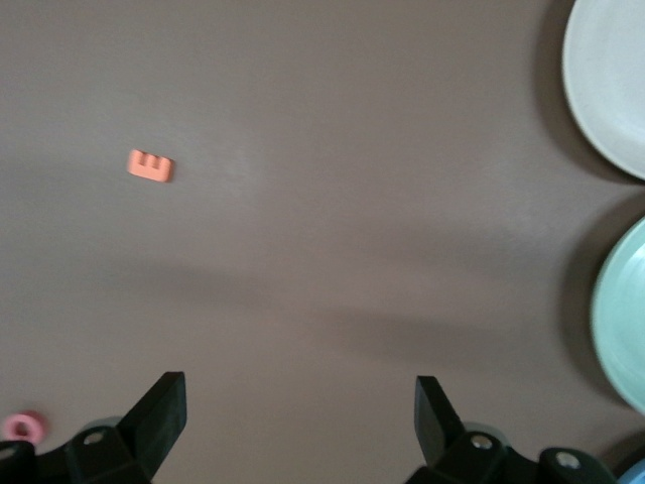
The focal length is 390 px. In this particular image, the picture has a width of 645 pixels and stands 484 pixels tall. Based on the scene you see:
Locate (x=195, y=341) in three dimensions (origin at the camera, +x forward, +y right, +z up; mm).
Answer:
(344, -115, -84)

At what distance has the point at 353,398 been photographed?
346 mm

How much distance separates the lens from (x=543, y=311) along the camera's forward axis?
0.331 metres

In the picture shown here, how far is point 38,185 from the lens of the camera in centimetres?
33.2

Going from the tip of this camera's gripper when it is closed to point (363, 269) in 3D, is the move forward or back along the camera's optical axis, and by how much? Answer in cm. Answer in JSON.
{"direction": "forward", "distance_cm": 16.8}

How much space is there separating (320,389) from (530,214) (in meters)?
0.233

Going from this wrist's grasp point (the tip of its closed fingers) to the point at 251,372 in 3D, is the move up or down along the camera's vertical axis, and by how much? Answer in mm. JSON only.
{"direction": "down", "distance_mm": 50}

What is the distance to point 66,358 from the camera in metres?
0.350

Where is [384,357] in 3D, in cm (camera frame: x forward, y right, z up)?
(34.0, 5.1, -9.7)

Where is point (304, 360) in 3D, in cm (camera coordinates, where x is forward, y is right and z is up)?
(34.3, -1.8, -10.0)

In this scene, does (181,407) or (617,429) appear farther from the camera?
(617,429)

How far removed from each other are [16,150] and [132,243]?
0.125 m

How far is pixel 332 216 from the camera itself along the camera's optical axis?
1.075ft

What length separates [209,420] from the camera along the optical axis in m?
0.353

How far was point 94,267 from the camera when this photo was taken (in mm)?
339

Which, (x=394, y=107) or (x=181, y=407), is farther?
(x=394, y=107)

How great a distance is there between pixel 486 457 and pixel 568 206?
0.287 metres

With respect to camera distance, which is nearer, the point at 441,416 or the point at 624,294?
the point at 441,416

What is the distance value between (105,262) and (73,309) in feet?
0.174

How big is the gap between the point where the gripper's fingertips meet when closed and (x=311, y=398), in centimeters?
19.7

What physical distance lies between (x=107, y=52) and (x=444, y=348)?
14.80 inches

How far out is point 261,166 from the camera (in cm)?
32.5

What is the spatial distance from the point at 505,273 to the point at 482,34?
0.636ft

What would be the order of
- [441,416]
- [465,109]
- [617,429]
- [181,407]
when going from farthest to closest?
[617,429]
[465,109]
[181,407]
[441,416]

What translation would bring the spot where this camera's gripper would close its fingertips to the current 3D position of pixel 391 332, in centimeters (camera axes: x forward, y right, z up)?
(17.3, 6.7, -1.2)

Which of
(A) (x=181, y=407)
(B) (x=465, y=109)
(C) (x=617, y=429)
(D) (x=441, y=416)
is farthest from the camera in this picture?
(C) (x=617, y=429)

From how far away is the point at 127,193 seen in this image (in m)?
0.331
